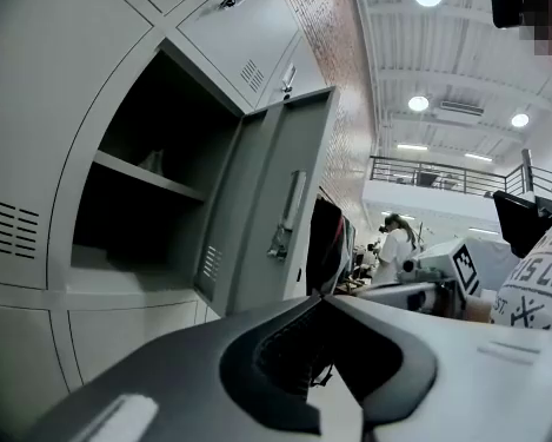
Operator: closer to camera: pixel (170, 268) or pixel (401, 59)?
Robot: pixel (170, 268)
Operator: Tell me the distance from the camera to pixel (174, 311). Give it in metres. Leave out the unit.
Robot: 0.35
Operator: What's the distance from my viewpoint to pixel (353, 110), in metres? Leave out the unit.
Robot: 2.59
Operator: How far from pixel (440, 100) is pixel (353, 110), in metres? Leave out the unit.
Robot: 3.44
Operator: So how far is pixel (401, 59) from pixel (348, 140), in metres? Leave out the unit.
Robot: 3.02
Operator: For my depth test, please say which of pixel (440, 100) and pixel (198, 80) is the farther object.
Robot: pixel (440, 100)
